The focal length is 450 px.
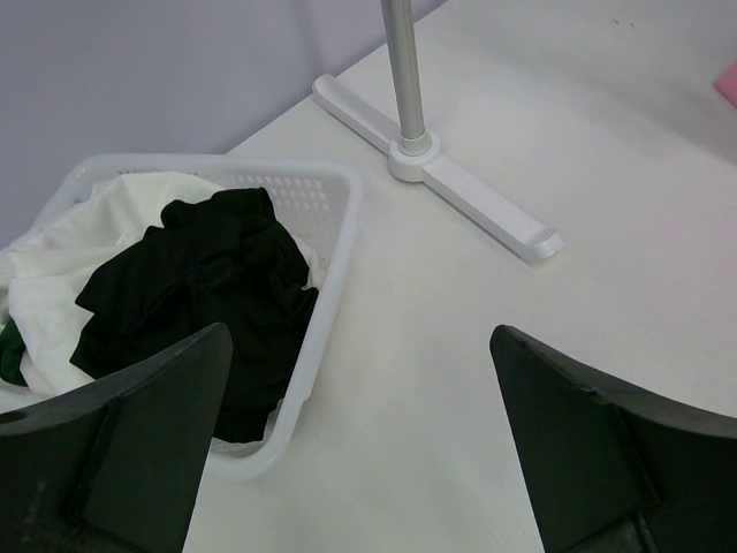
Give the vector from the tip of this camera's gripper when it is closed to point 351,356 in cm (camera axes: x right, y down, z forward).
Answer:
(-1.5, 5.1, 26.8)

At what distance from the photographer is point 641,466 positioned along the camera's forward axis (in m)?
0.071

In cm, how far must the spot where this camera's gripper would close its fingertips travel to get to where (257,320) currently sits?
20.1

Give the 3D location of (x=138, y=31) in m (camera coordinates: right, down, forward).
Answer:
(-0.232, -0.250, 0.445)

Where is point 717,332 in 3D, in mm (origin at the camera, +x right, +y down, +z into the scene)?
(273, 41, 349)

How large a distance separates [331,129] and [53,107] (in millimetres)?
294

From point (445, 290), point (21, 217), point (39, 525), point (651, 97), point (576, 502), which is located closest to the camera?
point (39, 525)

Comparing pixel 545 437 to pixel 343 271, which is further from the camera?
pixel 343 271

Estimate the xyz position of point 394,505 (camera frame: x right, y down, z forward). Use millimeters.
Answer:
(19, 177, 351)

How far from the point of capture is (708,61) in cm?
46.5

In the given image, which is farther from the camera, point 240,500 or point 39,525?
point 240,500

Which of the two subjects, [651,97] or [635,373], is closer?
[635,373]

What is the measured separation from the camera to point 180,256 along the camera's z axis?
34.5 cm

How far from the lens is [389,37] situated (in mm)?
369

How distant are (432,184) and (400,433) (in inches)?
9.85

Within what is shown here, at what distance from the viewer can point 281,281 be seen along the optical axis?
0.384 meters

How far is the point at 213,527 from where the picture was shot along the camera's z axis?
0.379 meters

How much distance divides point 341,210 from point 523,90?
272 millimetres

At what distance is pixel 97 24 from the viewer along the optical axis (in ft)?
1.389

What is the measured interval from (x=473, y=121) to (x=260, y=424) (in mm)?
391

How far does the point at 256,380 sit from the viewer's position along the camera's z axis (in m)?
0.313

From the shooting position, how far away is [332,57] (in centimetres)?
58.6

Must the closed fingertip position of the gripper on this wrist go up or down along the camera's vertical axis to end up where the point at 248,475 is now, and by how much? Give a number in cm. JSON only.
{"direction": "down", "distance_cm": 10.7}

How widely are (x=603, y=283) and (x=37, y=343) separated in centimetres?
46.5

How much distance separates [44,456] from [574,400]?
0.094 m

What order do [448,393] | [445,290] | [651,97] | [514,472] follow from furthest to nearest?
[651,97] → [445,290] → [448,393] → [514,472]

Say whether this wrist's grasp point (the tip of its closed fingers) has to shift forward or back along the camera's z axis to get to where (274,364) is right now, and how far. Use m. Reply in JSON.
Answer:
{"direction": "forward", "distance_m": 0.173}
